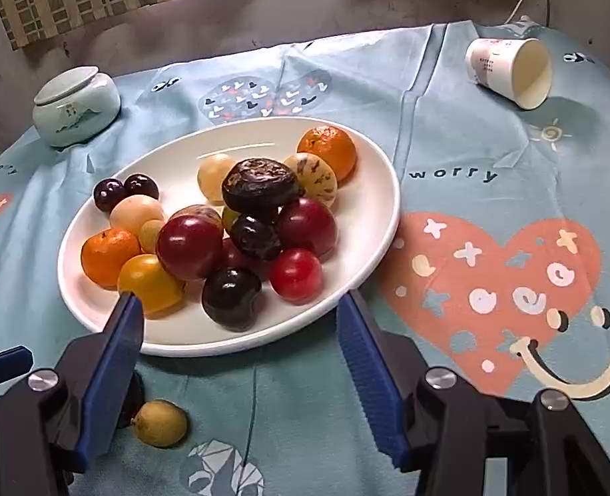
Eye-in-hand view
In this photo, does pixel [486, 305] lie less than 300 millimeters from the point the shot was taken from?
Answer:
Yes
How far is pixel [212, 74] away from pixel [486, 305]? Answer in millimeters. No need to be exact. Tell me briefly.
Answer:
The vector from pixel [212, 74] to pixel [486, 305] has a length of 489 millimeters.
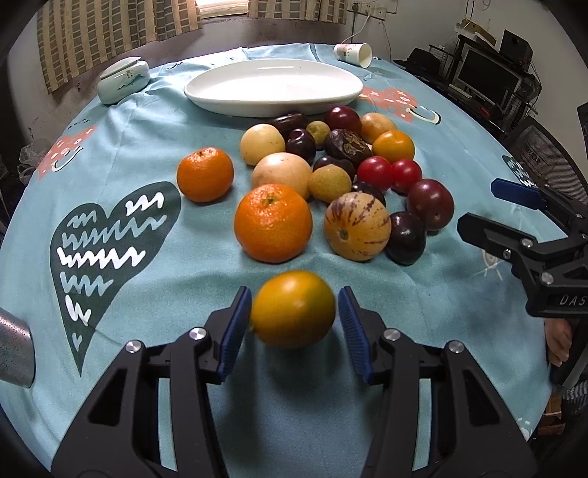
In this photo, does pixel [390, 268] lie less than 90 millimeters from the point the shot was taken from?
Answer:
No
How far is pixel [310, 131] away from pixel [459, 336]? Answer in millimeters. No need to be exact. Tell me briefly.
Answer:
The vector from pixel [310, 131] to pixel [459, 336] has a length of 210 millimeters.
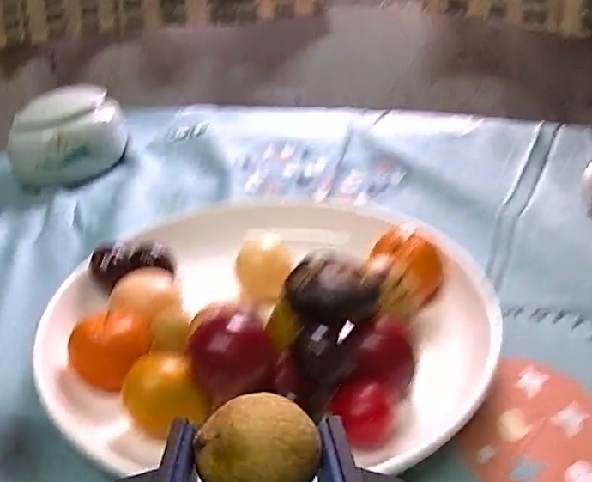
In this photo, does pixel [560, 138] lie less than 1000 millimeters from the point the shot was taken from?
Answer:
Yes
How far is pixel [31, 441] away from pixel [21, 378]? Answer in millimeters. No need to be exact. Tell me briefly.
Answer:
The vector from pixel [31, 441] to pixel [21, 378] has a length of 53 millimeters.
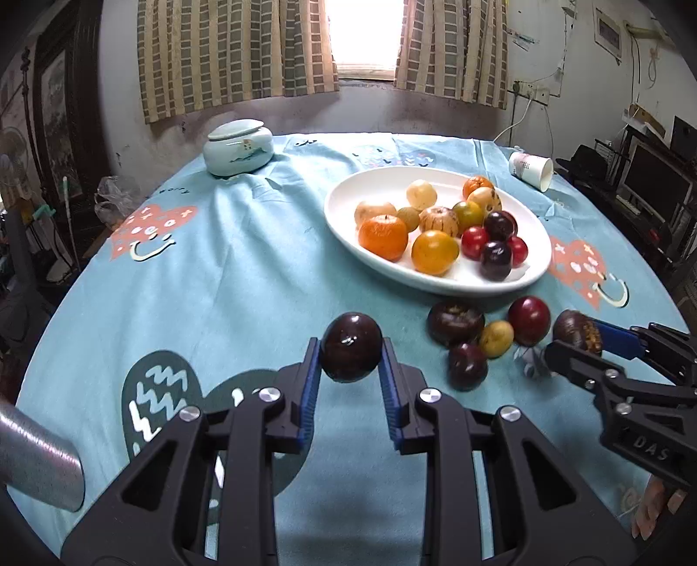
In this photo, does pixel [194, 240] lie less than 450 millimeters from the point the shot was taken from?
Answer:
Yes
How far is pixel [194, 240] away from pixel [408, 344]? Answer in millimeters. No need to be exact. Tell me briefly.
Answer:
The vector from pixel [194, 240] to pixel [408, 344] has a length of 260 millimeters.
